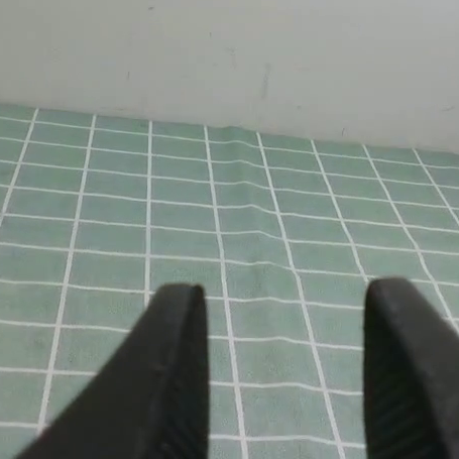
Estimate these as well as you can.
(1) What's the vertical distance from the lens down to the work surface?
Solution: 30.8 cm
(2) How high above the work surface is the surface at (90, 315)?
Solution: 0.0 cm
